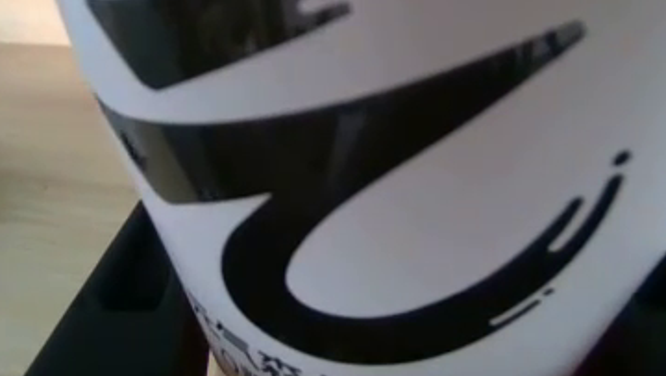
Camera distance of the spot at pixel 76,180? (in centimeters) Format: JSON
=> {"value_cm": 44.0}
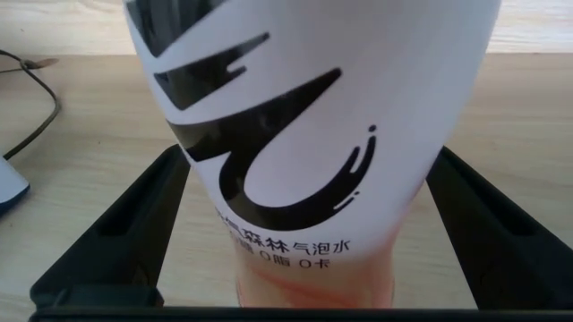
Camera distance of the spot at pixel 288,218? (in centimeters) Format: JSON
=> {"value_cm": 6.0}
